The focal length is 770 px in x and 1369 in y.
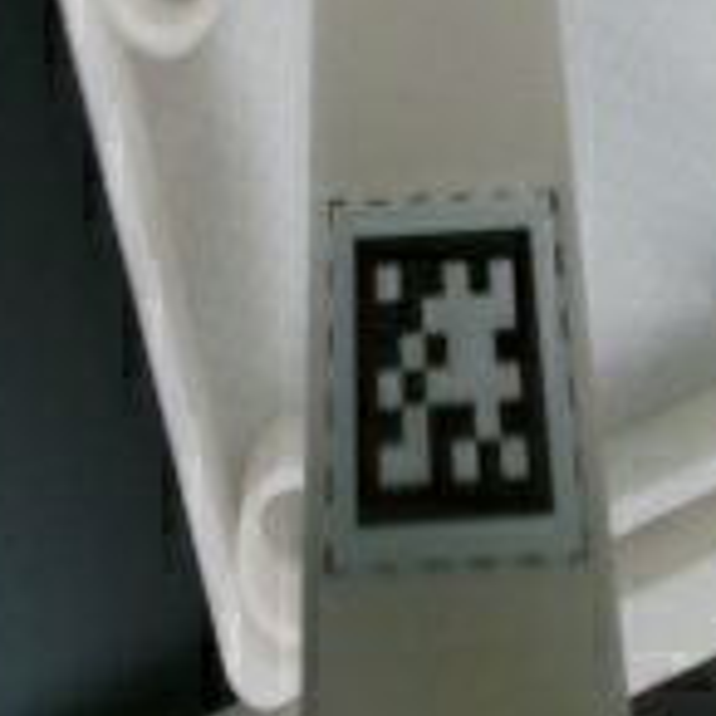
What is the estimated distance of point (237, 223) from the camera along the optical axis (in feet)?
0.767

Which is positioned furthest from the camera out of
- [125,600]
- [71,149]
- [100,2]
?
[125,600]

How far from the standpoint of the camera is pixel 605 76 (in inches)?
9.15

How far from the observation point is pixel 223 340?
0.786 feet

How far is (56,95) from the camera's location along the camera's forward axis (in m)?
0.226

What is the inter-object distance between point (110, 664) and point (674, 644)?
0.182 m

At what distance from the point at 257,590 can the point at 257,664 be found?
1.3 centimetres

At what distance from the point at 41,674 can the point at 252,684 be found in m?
0.074

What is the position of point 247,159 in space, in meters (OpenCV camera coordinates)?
(-0.032, -0.033, 0.231)

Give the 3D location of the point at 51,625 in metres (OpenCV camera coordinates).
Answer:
(-0.098, 0.048, 0.254)

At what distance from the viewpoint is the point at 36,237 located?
0.232 m

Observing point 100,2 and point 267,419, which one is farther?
point 267,419

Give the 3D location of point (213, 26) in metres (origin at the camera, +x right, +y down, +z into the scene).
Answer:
(-0.041, -0.052, 0.224)

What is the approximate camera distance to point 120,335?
9.39 inches

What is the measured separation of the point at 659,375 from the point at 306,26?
0.129 meters

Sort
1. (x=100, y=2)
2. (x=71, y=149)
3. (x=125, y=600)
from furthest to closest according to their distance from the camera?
1. (x=125, y=600)
2. (x=71, y=149)
3. (x=100, y=2)

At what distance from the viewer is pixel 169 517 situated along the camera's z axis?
250 millimetres

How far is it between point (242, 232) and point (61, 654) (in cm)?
9.9

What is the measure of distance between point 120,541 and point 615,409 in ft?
0.532

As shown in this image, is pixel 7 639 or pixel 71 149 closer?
pixel 71 149

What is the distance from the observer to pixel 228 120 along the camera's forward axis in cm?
22.9

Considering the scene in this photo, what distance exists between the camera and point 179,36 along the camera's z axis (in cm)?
20.0
